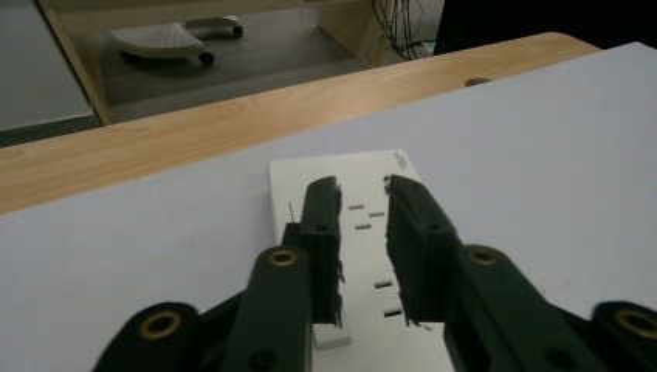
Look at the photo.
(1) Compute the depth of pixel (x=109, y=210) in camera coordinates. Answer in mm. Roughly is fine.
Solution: 194
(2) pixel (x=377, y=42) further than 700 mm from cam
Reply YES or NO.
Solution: YES
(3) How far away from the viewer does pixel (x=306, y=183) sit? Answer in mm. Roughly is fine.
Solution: 186
